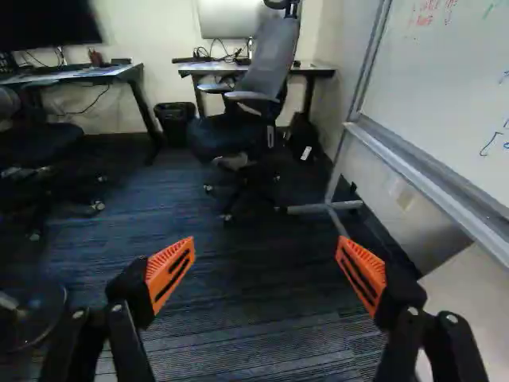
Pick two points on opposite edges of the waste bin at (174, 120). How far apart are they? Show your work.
Actual size ~ 43.4 cm
Edge pixels: (174, 103), (174, 146)
Apparent size = 146 - 103 = 43 px
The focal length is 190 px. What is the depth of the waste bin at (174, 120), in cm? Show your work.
Distance from the camera = focal length * actual size / apparent size = 190 * 43.4 / 43 = 191.8 cm
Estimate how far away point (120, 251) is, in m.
1.117
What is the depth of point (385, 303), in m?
0.113
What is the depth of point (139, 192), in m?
1.517
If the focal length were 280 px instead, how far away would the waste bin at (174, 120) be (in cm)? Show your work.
Distance from the camera = focal length * actual size / apparent size = 280 * 43.4 / 43 = 282.6 cm
